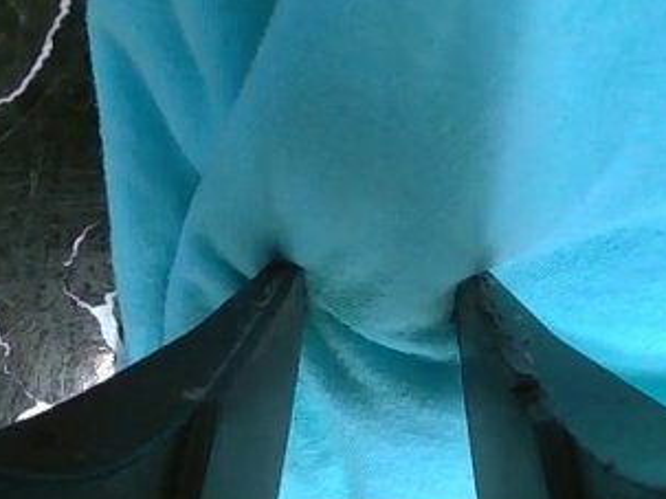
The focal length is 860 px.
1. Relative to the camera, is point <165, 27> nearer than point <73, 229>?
Yes.
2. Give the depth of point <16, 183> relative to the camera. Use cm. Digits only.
13.4
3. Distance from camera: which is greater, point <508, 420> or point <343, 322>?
point <343, 322>
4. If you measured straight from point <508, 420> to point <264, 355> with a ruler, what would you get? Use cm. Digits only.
3.7
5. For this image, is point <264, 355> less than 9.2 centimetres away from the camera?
No.
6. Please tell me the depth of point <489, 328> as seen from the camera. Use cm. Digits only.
11.6
